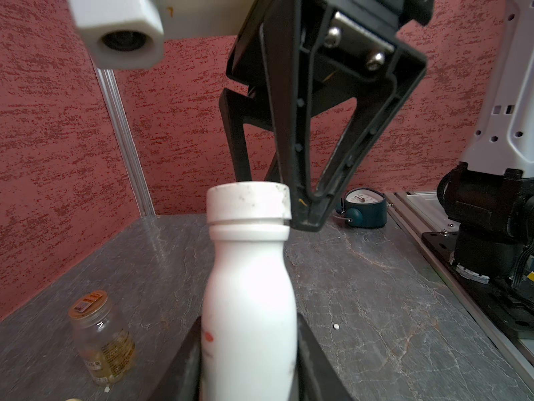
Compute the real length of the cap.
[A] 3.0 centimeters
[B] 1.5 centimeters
A

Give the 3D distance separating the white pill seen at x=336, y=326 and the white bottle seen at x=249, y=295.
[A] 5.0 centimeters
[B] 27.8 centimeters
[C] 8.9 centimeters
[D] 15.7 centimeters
B

